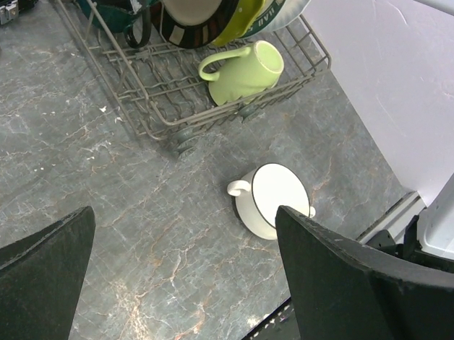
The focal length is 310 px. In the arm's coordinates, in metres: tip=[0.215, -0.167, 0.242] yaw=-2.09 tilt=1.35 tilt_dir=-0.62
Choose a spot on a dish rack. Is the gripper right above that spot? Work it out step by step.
Dish rack: pixel (164, 101)
Spot straight below the gripper: (92, 275)
Error right in the picture ≈ 0.074 m
Error up in the picture ≈ 0.260 m
Picture right, in the arm's axes = (cos(yaw), sin(yaw)) = (cos(-2.09), sin(-2.09)) = (-0.496, -0.868)
Picture up, in the arm's axes = (-sin(yaw), cos(yaw)) = (0.868, -0.496)
Move = error right × picture right + error up × picture up = 0.074 × (-0.496, -0.868) + 0.260 × (0.868, -0.496) = (0.189, -0.193) m
Target = tip + move = (0.215, -0.167) + (0.189, -0.193) = (0.404, -0.360) m
Length of the move = √(0.189² + (-0.193)²) = 0.270 m
Lined up (within 0.02 m)? 0.270 ≥ 0.02, so no
